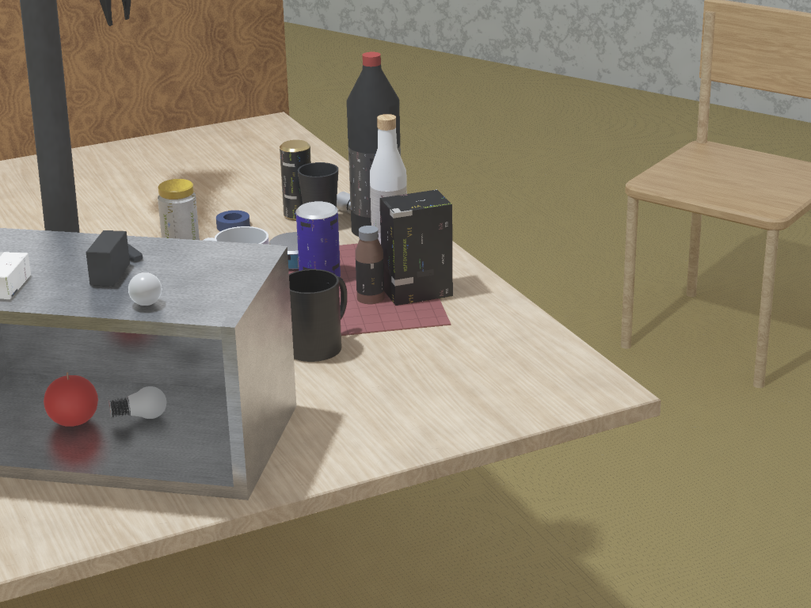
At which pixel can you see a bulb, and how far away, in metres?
(140, 404), 2.020 metres

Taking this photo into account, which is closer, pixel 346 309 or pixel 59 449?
pixel 59 449

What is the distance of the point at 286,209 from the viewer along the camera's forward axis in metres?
2.684

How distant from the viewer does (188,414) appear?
205.3cm

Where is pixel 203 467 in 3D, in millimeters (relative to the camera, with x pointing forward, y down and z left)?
(1933, 206, 254)

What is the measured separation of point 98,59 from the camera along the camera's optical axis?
299.5 centimetres

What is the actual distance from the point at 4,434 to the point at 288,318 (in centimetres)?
40.3

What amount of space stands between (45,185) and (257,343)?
0.440 meters

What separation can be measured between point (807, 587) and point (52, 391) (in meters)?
1.763

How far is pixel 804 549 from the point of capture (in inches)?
127.65

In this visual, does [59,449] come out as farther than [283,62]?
No

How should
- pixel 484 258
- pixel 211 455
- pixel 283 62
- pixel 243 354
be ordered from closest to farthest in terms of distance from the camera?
pixel 243 354 → pixel 211 455 → pixel 283 62 → pixel 484 258

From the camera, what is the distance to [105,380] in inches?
84.37

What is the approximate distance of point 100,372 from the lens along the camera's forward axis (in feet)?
7.022

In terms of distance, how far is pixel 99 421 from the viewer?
2.041 metres

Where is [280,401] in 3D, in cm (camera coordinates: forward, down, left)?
(201.8, 12.9, 16.4)

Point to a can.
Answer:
[290,176]

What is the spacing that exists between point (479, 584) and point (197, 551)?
2.005ft

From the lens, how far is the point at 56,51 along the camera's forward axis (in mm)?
2056
